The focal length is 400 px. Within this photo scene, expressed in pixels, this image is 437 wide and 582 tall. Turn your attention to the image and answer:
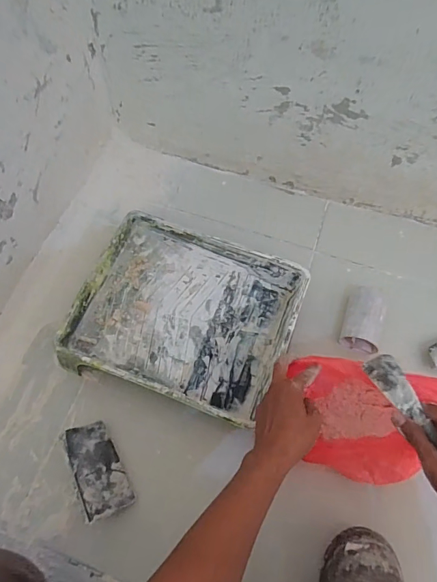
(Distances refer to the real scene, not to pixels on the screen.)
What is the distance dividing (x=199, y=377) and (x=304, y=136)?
46.9cm

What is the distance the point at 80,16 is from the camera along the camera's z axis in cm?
65.9

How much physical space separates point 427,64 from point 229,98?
0.314 metres

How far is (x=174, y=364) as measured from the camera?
2.122ft

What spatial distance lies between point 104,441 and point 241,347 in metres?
0.261

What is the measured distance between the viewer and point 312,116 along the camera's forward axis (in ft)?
2.280

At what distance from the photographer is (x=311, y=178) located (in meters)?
0.806

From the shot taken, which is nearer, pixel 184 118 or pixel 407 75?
pixel 407 75

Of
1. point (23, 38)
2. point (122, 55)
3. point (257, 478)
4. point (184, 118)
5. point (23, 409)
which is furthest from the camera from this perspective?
point (184, 118)

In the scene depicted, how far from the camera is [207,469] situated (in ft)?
1.994

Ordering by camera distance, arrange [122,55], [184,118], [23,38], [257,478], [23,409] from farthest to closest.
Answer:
[184,118]
[122,55]
[23,409]
[23,38]
[257,478]

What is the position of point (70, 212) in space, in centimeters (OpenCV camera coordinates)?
(-29.2, -15.6, 79.3)

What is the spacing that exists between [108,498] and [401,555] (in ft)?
1.474

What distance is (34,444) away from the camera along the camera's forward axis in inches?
24.34

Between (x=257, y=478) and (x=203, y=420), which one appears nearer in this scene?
(x=257, y=478)

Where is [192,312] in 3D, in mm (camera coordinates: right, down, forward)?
(-44, 37, 688)

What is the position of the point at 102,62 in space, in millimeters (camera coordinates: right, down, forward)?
(-212, -417, 731)

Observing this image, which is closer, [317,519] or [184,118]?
[317,519]

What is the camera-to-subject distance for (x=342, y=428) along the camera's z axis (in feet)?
2.015

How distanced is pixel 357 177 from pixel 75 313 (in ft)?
1.867

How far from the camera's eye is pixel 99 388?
658mm

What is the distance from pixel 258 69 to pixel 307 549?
80.2 centimetres

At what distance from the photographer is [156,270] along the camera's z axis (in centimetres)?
70.8
